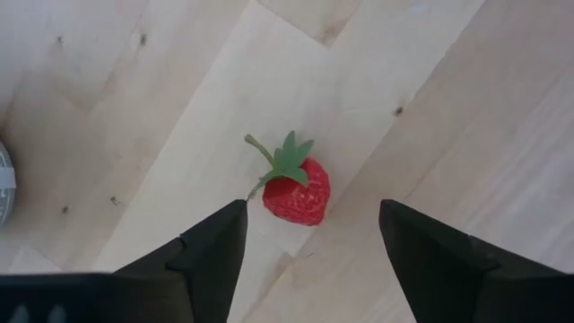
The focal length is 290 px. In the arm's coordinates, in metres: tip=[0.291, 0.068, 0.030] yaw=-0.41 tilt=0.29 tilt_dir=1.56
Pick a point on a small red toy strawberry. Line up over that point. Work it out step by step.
Small red toy strawberry: pixel (296, 182)
Where the gripper would land: (317, 201)
Error right in the image ≈ -0.009 m
Error up in the image ≈ 0.009 m
Image right, in the arm's axes = (cos(yaw), sin(yaw)) = (cos(-0.41), sin(-0.41)) = (0.917, -0.399)
Image up, in the arm's axes = (-sin(yaw), cos(yaw)) = (0.399, 0.917)
Move = error right * image right + error up * image up = -0.009 * (0.917, -0.399) + 0.009 * (0.399, 0.917) = (-0.005, 0.012) m
Target = tip + move = (0.291, 0.068) + (-0.005, 0.012) = (0.286, 0.080) m
Length of the move = sqrt((-0.005)^2 + 0.012^2) = 0.013 m
Lined up to begin with (within 0.02 m)? 0.013 < 0.02, so yes
